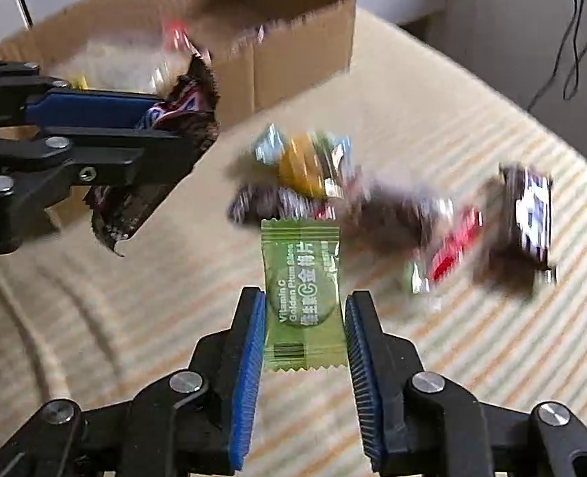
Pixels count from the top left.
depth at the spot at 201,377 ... 8.0 centimeters
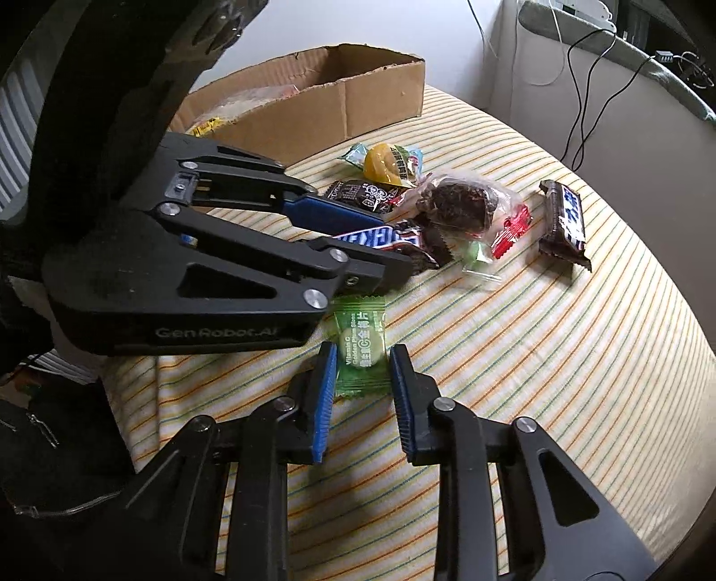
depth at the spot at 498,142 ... 21.2 centimeters
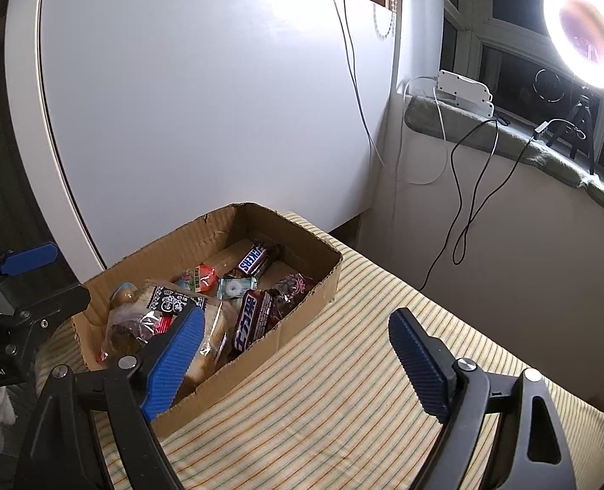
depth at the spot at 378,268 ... 33.7 centimeters
